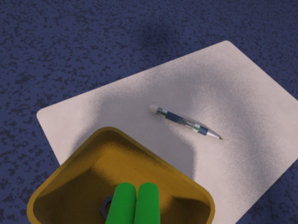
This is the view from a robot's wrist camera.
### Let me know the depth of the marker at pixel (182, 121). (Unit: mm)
The image puts the marker at pixel (182, 121) at a depth of 313 mm.

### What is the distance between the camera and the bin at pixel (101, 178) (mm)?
The bin at pixel (101, 178) sits 256 mm from the camera.

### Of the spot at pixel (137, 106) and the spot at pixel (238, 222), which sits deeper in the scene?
Of the spot at pixel (137, 106) and the spot at pixel (238, 222), the more remote from the camera is the spot at pixel (137, 106).

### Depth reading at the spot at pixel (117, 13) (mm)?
The camera's distance to the spot at pixel (117, 13) comes out to 462 mm.

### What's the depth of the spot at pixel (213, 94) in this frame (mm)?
The estimated depth of the spot at pixel (213, 94) from the camera is 369 mm.

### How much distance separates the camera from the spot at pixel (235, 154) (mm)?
The depth of the spot at pixel (235, 154) is 306 mm.

